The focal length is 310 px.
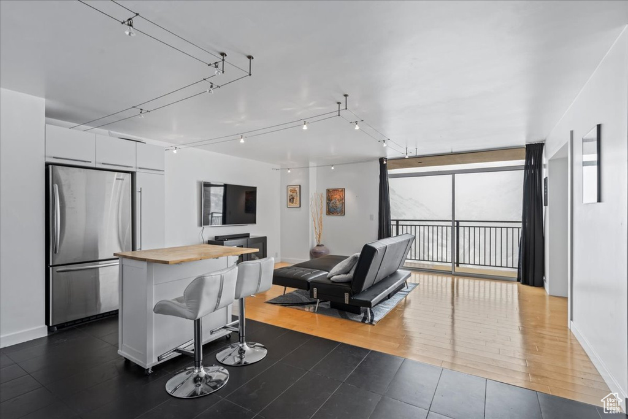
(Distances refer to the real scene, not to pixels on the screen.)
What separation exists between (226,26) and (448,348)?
3.38 meters

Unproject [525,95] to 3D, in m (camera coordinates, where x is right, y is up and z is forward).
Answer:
(2.25, 1.21, 3.30)

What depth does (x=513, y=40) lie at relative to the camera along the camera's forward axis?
222 centimetres

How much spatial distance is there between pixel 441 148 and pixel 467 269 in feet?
9.54

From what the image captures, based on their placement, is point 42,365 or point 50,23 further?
point 42,365

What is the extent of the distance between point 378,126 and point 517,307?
3259 millimetres

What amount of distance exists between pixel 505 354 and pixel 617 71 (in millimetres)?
2503

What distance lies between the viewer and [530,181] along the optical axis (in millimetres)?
5688

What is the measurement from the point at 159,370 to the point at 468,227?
6555 mm

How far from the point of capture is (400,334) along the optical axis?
3.44 metres

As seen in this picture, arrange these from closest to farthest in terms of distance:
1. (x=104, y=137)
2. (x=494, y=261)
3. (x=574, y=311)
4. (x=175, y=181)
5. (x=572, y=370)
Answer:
(x=572, y=370) → (x=574, y=311) → (x=104, y=137) → (x=175, y=181) → (x=494, y=261)

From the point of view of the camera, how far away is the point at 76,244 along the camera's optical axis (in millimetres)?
3738

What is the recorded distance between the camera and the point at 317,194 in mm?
8016

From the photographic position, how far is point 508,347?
3094 mm

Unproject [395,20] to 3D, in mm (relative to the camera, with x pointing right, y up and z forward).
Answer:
(526, 1213, 1990)

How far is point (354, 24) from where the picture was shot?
2.04 metres

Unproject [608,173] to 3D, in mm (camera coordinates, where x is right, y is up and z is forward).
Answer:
(2264, 273, 2381)

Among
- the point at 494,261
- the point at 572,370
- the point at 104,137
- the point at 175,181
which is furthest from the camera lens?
the point at 494,261

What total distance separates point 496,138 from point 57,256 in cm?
650

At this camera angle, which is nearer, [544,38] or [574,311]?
[544,38]

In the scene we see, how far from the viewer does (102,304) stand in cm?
397

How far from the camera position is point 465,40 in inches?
87.6

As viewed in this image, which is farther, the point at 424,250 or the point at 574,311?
the point at 424,250
